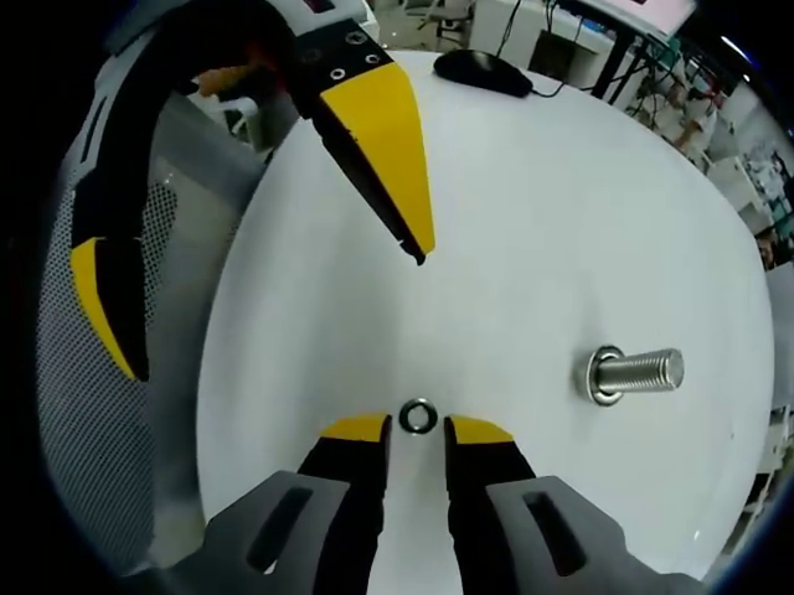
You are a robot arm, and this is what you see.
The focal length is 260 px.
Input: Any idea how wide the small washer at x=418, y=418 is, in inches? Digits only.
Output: 0.8
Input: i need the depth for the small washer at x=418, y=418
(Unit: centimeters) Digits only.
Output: 12.3
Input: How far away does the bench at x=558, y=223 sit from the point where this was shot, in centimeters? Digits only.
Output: 15.4
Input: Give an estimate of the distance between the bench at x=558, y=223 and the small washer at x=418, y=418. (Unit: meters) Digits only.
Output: 0.153
